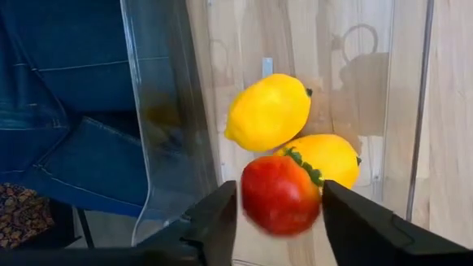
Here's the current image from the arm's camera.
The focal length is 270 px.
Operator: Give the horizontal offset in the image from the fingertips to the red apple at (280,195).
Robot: 0.3 centimetres to the left
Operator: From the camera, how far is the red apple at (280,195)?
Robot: 9.1 centimetres
